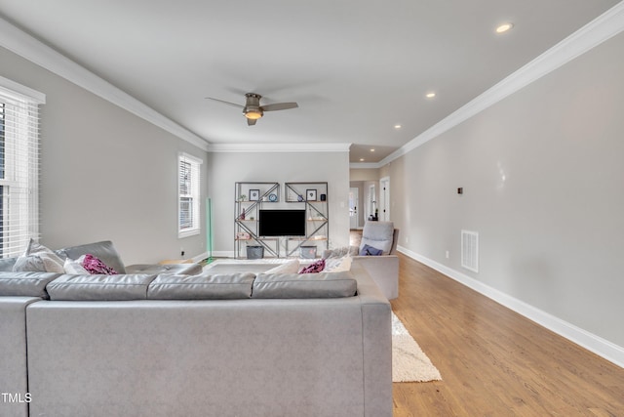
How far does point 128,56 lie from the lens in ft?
9.50

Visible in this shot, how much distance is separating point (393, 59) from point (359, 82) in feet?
1.99

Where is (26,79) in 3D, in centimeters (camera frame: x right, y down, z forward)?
(-252, -114, 260)

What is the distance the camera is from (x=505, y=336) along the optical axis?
9.13 feet

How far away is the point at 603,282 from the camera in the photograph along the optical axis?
95.2 inches

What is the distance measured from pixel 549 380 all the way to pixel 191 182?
20.4 feet

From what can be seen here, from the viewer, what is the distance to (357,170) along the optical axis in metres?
10.3

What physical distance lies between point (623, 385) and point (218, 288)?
9.18ft

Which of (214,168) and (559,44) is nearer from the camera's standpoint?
(559,44)

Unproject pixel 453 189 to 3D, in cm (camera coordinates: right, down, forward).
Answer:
(239, -31, 495)

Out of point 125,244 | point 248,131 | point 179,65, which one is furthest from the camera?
point 248,131

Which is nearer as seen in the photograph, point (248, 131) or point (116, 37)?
point (116, 37)

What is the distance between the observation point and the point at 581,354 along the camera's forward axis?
2439mm

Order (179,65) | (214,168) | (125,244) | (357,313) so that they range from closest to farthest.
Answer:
1. (357,313)
2. (179,65)
3. (125,244)
4. (214,168)

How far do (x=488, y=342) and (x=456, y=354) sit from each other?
451 mm

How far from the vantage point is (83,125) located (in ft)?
10.6

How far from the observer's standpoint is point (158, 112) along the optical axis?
15.2 feet

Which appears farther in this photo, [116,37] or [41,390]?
[116,37]

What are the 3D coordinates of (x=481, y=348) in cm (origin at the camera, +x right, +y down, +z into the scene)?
(148, 122, 256)

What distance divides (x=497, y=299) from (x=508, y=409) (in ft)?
7.37

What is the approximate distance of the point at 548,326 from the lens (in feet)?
9.58

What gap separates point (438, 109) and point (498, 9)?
2.44 m

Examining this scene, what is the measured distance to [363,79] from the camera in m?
3.41
